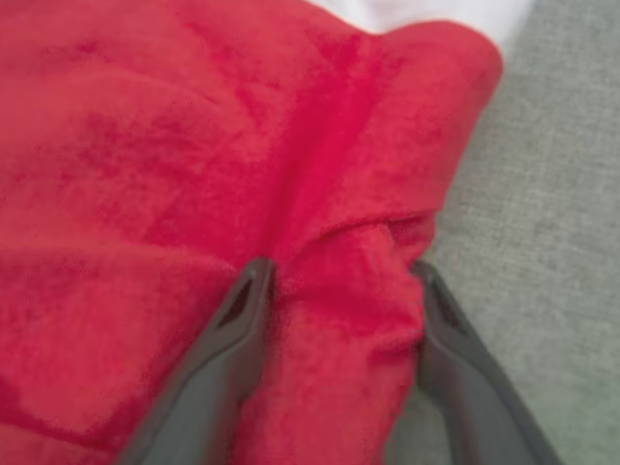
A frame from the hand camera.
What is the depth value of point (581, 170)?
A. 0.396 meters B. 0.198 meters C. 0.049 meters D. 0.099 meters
D. 0.099 meters
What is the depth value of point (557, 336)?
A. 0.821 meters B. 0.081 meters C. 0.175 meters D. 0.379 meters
B. 0.081 meters
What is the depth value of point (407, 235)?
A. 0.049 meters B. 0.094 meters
B. 0.094 meters
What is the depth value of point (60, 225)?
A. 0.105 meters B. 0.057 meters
A. 0.105 meters
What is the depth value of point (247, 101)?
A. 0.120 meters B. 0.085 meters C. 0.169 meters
A. 0.120 meters
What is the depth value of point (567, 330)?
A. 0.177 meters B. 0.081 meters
B. 0.081 meters
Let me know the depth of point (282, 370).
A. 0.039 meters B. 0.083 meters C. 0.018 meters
B. 0.083 meters
